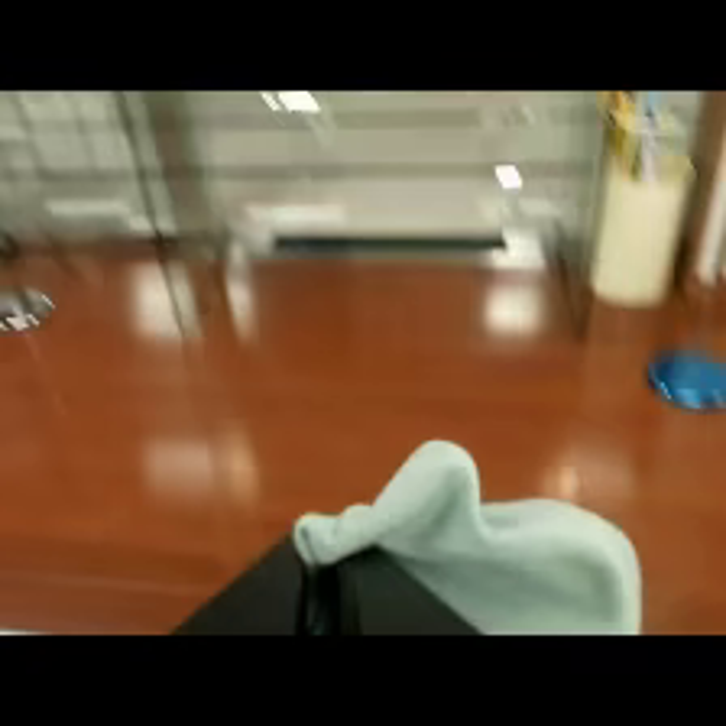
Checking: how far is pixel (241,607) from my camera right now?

The camera is 5.6 inches from pixel (241,607).

